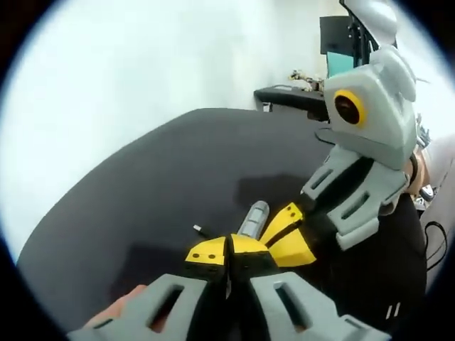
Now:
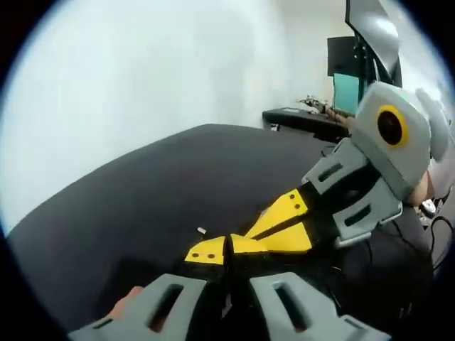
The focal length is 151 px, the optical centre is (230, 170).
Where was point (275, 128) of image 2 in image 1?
[268, 108]
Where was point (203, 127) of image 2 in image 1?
[194, 112]
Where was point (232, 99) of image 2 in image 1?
[222, 80]
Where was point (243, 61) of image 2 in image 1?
[232, 41]
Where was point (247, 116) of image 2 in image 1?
[238, 94]
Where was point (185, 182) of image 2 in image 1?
[180, 176]
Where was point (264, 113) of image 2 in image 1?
[255, 92]
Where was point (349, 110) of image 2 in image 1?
hidden
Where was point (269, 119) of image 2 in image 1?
[261, 98]
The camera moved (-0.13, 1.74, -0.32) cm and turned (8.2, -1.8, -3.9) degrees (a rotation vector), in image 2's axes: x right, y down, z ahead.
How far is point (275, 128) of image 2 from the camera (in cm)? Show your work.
Match in image 1: (268, 108)
Lens distortion: too large to triangulate
Estimated depth ~ 127.0 cm
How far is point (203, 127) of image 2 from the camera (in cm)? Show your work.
Match in image 1: (194, 112)
Lens distortion: too large to triangulate
Estimated depth ~ 56.3 cm
